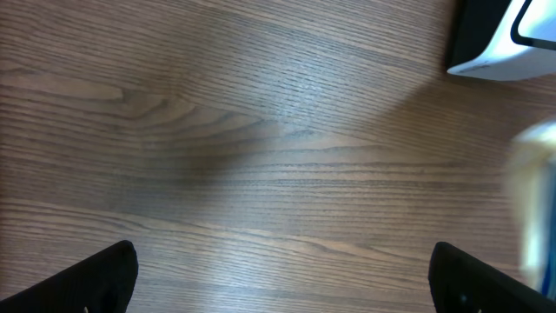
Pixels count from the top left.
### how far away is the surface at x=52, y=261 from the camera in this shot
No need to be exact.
29 centimetres.

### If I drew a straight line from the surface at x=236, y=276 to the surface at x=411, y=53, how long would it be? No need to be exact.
31 centimetres.

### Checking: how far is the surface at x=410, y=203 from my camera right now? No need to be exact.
34 centimetres.

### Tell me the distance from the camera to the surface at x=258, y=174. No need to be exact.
30 centimetres.

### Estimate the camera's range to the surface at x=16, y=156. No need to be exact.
26 centimetres.

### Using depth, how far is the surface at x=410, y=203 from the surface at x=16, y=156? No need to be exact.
41 centimetres.

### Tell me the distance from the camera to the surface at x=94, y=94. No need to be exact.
26 centimetres.

